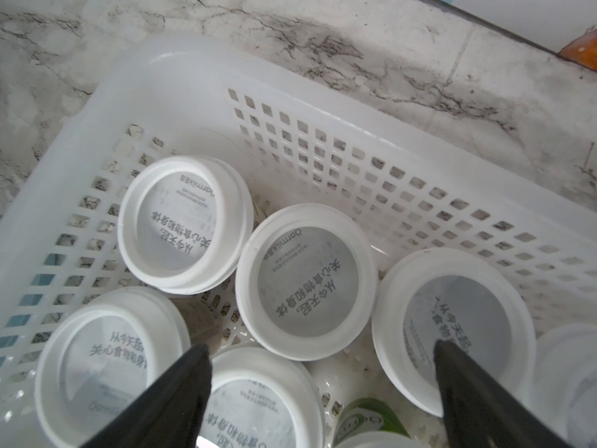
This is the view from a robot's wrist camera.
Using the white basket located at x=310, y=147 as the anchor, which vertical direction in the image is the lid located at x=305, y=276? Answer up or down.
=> Down
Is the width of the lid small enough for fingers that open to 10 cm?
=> Yes
